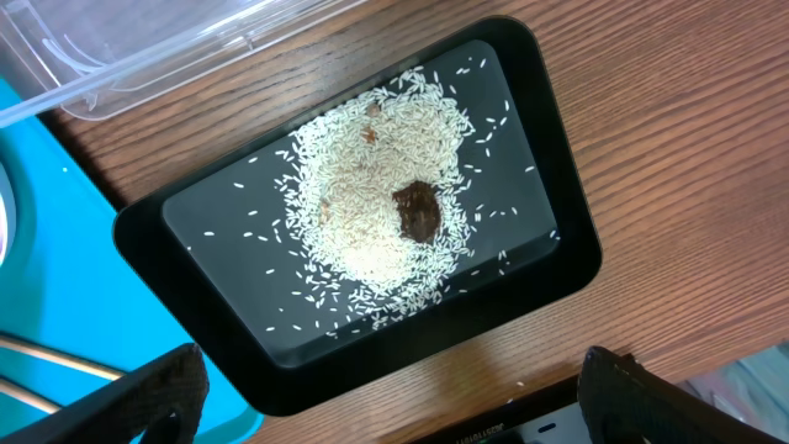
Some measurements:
How much farther forward along the approach axis is the black tray seen at (141, 234) than the fingertips? Tell me briefly. -> 15.6 centimetres or so.
how much left or right till im lined up with the teal tray seen at (51, 247)
Tell me briefly. -> Probably 23.8 centimetres to the left.
Tell me the along-axis distance from the gripper's tips to the teal tray seen at (51, 247). Tell me briefly. -> 17.0 centimetres in the pointing direction.
